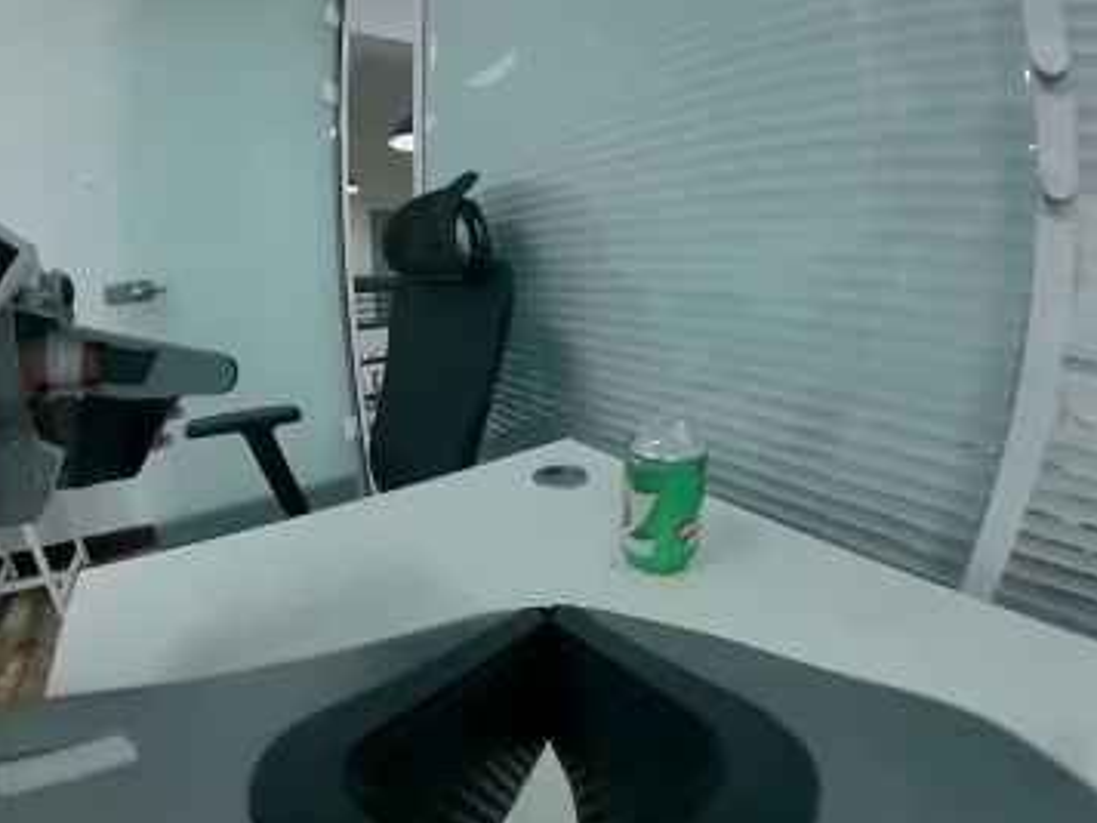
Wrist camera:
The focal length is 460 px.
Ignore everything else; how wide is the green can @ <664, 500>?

2.5in

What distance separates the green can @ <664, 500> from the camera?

13.1in

